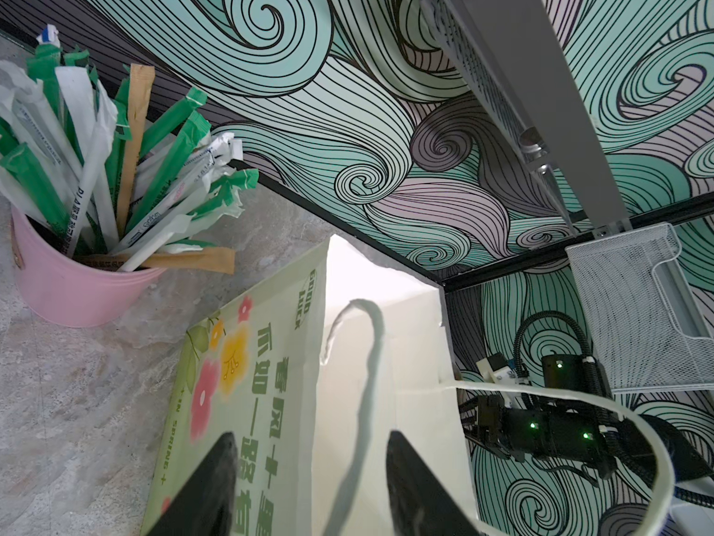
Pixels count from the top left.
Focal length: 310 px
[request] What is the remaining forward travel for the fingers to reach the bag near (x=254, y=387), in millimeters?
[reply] In the gripper's forward direction, the gap from the tips to the bag near (x=254, y=387) measures 84 mm.
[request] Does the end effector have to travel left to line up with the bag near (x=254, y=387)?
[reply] Yes.
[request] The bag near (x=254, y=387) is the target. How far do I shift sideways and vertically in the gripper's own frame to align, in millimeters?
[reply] Aligning the claw with the bag near (x=254, y=387) in gripper coordinates takes 37 mm to the left and 70 mm down.
